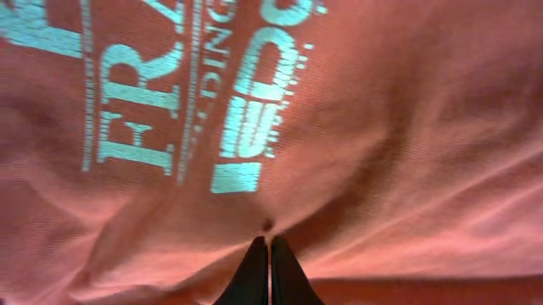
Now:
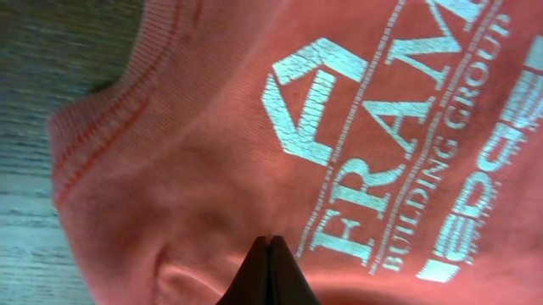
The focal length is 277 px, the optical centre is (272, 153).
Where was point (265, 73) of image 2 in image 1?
out of view
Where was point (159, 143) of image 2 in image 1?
out of view
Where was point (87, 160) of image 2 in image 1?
out of view
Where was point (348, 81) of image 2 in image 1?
out of view
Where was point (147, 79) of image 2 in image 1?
out of view
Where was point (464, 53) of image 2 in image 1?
out of view
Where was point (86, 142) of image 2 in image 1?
out of view
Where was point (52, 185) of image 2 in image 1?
out of view
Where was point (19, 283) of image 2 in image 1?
out of view
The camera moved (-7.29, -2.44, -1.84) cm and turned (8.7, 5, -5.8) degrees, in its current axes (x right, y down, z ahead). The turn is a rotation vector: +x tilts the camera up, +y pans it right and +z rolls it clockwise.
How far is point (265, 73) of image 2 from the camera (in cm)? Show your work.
Match in image 1: out of view, so can't triangulate
Depth by eye ≈ 8.7 cm
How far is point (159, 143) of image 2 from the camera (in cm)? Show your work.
Match in image 1: out of view, so can't triangulate
Depth by eye ≈ 8.8 cm
